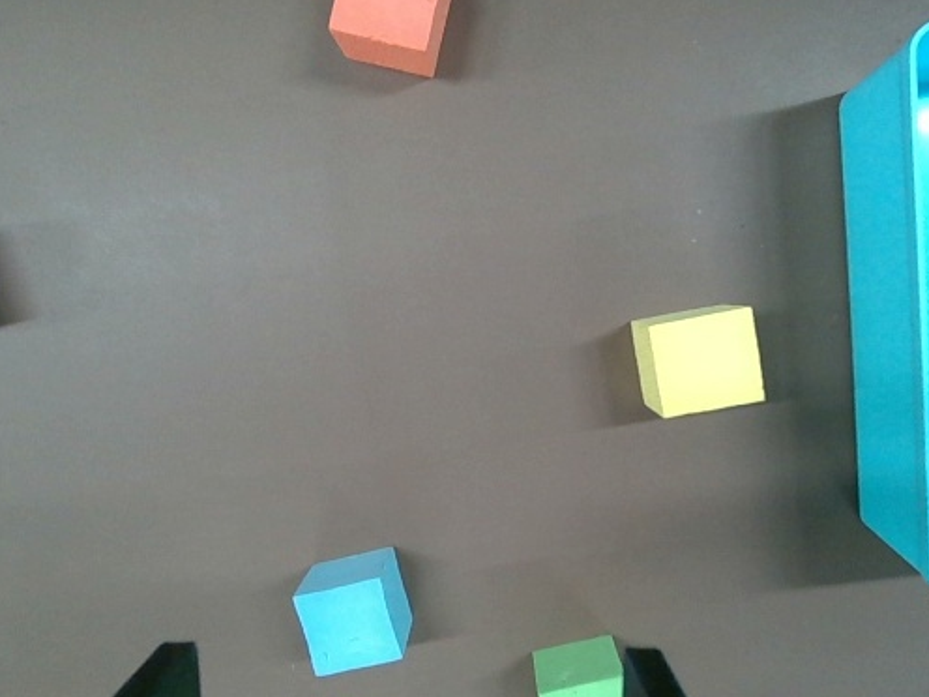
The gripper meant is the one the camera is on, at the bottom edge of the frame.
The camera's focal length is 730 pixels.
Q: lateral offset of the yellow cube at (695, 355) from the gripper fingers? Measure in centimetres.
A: 15.5 centimetres to the right
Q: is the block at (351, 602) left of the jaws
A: yes
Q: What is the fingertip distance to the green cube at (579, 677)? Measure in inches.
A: 14.5 inches
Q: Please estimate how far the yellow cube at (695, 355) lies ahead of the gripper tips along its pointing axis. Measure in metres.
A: 0.287 metres
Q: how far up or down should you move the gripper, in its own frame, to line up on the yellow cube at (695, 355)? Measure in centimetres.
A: 5.4 centimetres up
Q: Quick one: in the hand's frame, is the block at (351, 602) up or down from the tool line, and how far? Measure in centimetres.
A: 10.8 centimetres down
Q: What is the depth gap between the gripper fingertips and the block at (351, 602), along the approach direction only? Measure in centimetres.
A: 30.0 centimetres
